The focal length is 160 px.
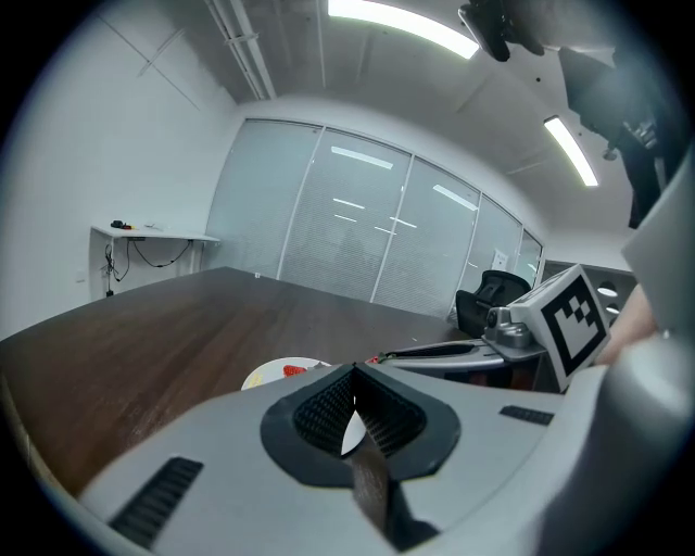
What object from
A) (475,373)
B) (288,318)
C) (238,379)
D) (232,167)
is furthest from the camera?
(232,167)

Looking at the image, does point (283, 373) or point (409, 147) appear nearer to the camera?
point (283, 373)

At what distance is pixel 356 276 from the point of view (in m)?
1.755

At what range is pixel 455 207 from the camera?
170.0 cm

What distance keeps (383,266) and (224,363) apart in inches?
66.28

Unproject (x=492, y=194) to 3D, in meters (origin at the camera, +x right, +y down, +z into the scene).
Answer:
(2.020, -1.184, 1.725)

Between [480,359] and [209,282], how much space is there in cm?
63.2

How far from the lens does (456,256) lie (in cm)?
179.2

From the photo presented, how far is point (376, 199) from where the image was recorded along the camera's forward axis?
1.637 meters

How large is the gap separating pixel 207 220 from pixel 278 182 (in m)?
0.971

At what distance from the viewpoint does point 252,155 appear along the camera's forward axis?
4.746ft

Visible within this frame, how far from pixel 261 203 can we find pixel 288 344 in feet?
5.845

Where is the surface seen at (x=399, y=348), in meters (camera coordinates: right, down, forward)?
(0.130, 0.182, 0.400)

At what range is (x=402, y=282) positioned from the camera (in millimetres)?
1798

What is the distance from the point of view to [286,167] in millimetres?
1512

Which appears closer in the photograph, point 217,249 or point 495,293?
point 495,293

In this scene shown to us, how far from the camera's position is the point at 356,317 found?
1.775ft

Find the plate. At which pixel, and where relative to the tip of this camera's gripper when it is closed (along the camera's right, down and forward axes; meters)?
(272,371), offset (-0.114, 0.075, 0.085)
